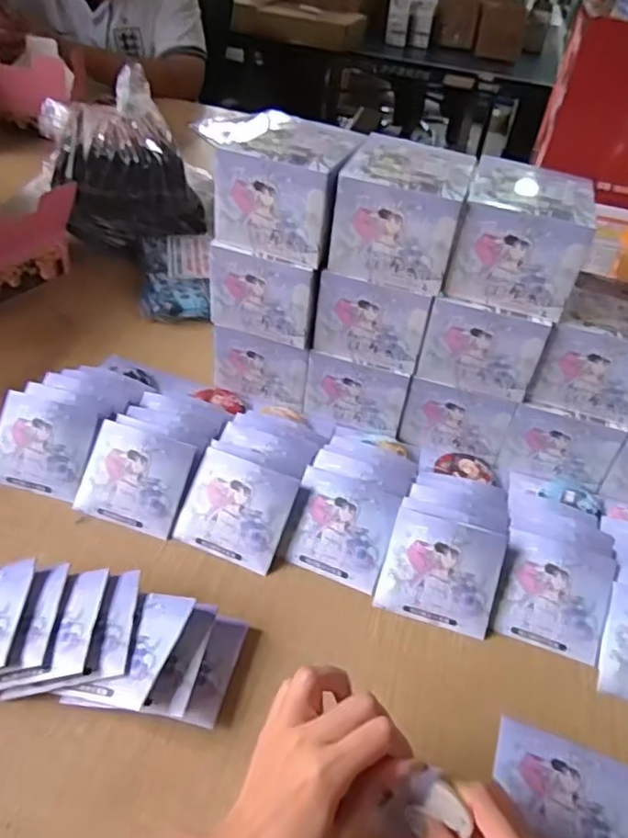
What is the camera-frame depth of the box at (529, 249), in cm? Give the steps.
Edges: (540, 168), (504, 310)
True span parallel to the image plane ≈ 13.6 cm
Span in pixels = √((540 - 504)² + (310 - 168)²) = 146 px
Focal length ≈ 640 px
Depth = focal length × true span / span in pixels = 640 × 13.6 / 146 = 59.6 cm
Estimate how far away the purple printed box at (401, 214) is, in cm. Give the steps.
Edges: (414, 142), (380, 284)
True span parallel to the image plane ≈ 13.7 cm
Span in pixels = √((414 - 380)² + (284 - 142)²) = 146 px
Depth = focal length × true span / span in pixels = 640 × 13.7 / 146 = 60.1 cm
